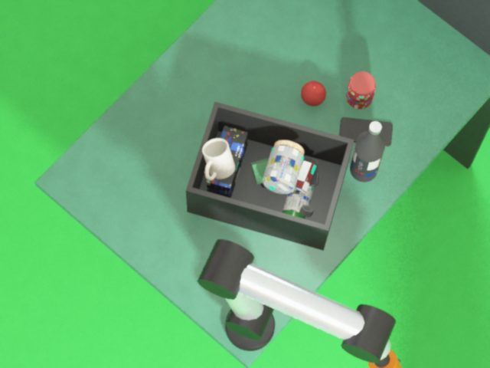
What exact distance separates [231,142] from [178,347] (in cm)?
93.7

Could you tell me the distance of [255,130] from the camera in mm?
3742

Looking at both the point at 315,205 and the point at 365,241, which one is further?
the point at 365,241

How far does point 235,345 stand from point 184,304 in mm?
174

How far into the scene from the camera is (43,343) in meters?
4.38

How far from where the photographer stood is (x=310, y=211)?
144.08 inches

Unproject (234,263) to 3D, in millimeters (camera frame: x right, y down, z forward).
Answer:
(-24, 182, 3204)

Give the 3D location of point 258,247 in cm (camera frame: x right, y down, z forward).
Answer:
(3.6, 16.8, 371.4)

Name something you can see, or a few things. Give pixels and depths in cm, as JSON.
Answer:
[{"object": "mug", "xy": [217, 159], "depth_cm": 359.2}, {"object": "jar", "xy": [360, 90], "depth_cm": 376.7}]

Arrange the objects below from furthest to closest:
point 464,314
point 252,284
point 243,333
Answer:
point 464,314 → point 243,333 → point 252,284

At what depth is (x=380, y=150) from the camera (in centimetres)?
360.4

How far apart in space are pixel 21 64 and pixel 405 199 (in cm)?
136.6

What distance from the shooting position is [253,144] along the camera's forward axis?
12.504 ft

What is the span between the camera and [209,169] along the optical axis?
363.8 cm

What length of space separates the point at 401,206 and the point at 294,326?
537 millimetres

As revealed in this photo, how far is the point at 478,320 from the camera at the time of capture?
14.551ft

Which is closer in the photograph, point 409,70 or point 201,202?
point 201,202

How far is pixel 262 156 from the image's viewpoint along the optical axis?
149.61 inches
